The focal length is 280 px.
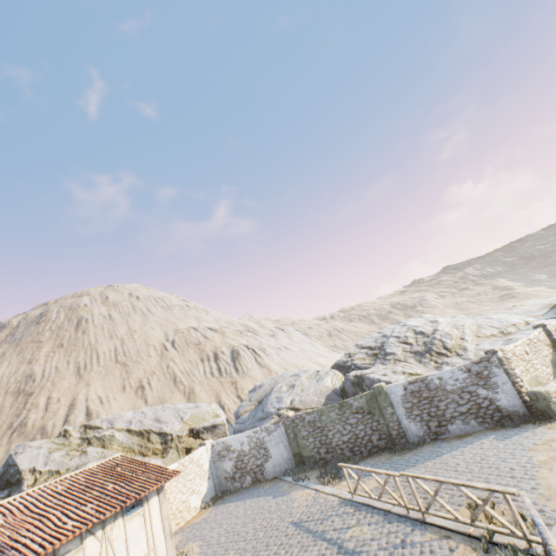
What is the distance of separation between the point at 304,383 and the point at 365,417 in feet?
22.3

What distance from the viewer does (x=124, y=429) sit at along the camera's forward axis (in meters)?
20.5

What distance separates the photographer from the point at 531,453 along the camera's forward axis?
9891mm

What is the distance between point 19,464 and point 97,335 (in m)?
43.4

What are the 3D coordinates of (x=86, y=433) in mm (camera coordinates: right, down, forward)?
(-14212, 11505, 20625)

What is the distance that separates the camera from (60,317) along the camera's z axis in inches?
2490

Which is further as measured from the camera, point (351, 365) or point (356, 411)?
point (351, 365)

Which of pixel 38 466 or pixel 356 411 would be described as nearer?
pixel 356 411

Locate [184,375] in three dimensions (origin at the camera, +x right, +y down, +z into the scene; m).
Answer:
(-15.51, 16.23, 46.16)

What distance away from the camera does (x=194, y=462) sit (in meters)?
17.3

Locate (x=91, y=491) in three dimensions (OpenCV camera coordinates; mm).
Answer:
(-7169, 8205, 10695)

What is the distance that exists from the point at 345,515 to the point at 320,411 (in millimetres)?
6779

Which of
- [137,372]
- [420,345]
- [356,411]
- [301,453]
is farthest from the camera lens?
[137,372]

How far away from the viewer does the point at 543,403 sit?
39.3ft

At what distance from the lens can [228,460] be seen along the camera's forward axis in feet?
60.0

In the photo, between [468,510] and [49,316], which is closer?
[468,510]

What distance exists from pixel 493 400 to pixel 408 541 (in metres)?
8.74

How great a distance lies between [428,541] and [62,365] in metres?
57.9

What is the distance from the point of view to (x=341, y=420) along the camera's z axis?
16.3m

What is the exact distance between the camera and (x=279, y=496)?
14.2 metres

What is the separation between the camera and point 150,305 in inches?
2980

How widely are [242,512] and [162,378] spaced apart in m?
36.7

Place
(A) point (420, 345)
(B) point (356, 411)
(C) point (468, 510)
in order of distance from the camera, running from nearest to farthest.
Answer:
1. (C) point (468, 510)
2. (B) point (356, 411)
3. (A) point (420, 345)
